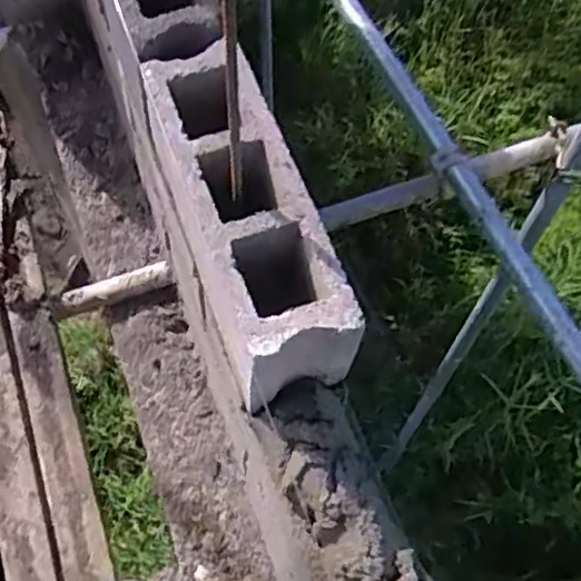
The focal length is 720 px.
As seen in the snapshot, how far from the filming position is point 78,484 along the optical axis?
1.12m

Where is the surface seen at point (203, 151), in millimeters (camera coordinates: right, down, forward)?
(-97, -154, 783)

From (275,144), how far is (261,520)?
65.3cm

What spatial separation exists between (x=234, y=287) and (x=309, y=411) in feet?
0.57

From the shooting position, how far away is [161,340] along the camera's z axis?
4.278 feet

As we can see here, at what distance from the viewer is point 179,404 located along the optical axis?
1.27 m

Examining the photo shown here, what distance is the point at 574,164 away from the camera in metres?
1.43

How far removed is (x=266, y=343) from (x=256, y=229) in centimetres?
13.1

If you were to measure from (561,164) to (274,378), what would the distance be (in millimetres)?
919

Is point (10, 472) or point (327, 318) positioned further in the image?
point (10, 472)

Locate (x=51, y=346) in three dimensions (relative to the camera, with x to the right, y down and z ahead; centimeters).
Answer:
(-41.9, 9.8, 122.1)

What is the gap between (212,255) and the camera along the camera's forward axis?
0.74m

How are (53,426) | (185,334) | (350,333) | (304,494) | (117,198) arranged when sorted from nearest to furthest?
(350,333) → (304,494) → (53,426) → (185,334) → (117,198)

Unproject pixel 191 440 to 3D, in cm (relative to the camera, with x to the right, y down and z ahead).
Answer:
(-17.3, 26.0, 124.3)

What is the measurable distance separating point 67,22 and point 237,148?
1008 mm

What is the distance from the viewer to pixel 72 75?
62.52 inches

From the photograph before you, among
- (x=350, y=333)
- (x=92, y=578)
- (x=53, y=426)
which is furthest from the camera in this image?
(x=53, y=426)

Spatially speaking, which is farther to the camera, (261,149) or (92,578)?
(92,578)

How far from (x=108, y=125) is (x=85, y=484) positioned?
30.94 inches

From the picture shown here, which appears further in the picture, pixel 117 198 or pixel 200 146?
pixel 117 198

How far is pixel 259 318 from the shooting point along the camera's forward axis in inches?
27.34

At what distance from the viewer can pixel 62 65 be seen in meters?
1.62

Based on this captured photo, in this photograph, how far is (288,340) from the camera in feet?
2.29
